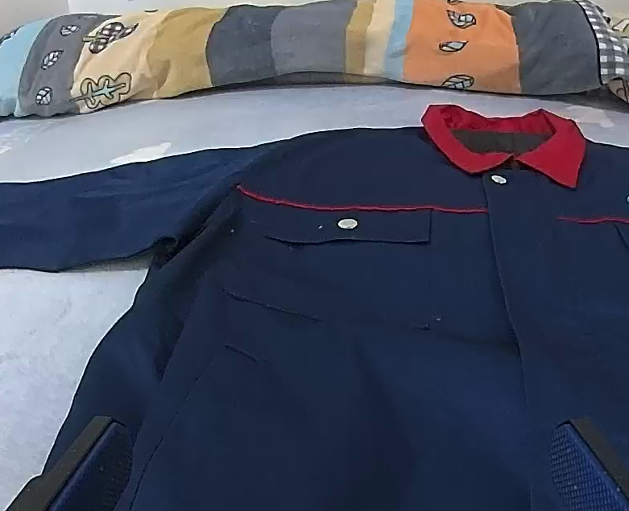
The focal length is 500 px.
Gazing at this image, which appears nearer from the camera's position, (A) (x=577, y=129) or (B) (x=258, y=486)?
(B) (x=258, y=486)

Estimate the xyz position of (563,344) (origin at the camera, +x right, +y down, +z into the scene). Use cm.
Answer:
(14.2, 5.0, 25.7)

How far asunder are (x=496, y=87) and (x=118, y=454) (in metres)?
0.733

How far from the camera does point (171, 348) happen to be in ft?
0.890

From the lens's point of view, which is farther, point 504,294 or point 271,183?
point 271,183

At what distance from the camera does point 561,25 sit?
626mm

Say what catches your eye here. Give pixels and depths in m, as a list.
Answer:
- rolled striped quilt (347, 49): 0.719 m
- red collar (504, 142): 0.512 m
- navy work jacket (387, 351): 0.263 m

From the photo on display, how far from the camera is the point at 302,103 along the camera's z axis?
0.707 metres

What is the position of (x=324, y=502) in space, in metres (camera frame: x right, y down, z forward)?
(0.003, 0.102, 0.188)

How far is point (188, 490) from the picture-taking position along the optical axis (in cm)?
19.3

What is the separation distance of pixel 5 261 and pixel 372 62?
576mm

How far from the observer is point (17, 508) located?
7.0 cm

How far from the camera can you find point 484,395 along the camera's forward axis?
0.756 ft

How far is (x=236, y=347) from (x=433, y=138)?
1.128 ft

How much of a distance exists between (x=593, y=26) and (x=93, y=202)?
709mm

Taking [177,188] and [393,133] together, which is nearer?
[177,188]

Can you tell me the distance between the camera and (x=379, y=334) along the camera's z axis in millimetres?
276

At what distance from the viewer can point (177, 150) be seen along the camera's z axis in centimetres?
59.7
